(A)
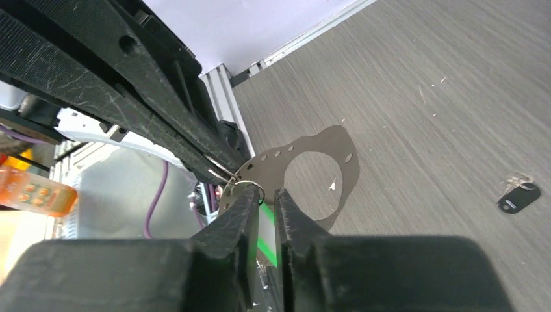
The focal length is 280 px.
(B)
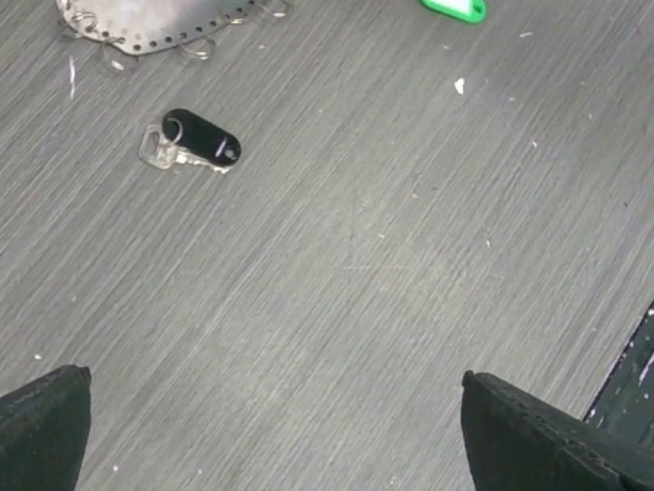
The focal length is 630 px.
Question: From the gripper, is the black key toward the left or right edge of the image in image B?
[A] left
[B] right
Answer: A

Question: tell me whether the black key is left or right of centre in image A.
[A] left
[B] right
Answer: B

